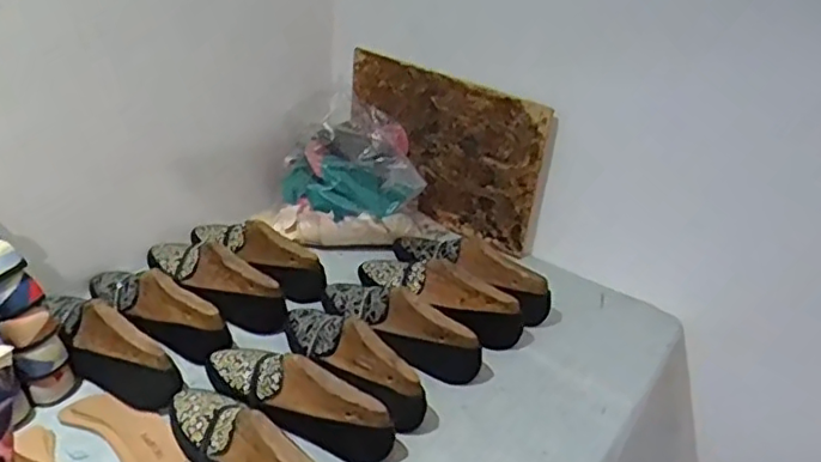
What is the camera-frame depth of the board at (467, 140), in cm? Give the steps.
Opposite edges: (352, 90), (552, 152)
Actual size across the view ≈ 34.5 cm
Size in pixels = √((552 − 352)² + (152 − 90)²) = 209 px
Focal length ≈ 690 px
Depth = focal length × actual size / size in pixels = 690 × 34.5 / 209 = 113.9 cm
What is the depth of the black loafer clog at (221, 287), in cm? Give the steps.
Opposite edges: (152, 246), (282, 331)
Actual size across the view ≈ 21.5 cm
Size in pixels = √((282 − 152)² + (331 − 246)²) = 155 px
Depth = focal length × actual size / size in pixels = 690 × 21.5 / 155 = 95.7 cm
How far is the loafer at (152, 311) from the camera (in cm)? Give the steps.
Opposite edges: (106, 271), (225, 348)
Actual size across the view ≈ 18.3 cm
Size in pixels = √((225 − 106)² + (348 − 271)²) = 142 px
Depth = focal length × actual size / size in pixels = 690 × 18.3 / 142 = 88.9 cm
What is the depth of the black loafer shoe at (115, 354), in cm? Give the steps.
Opposite edges: (46, 302), (171, 400)
Actual size across the view ≈ 19.1 cm
Size in pixels = √((171 − 46)² + (400 − 302)²) = 159 px
Depth = focal length × actual size / size in pixels = 690 × 19.1 / 159 = 82.9 cm
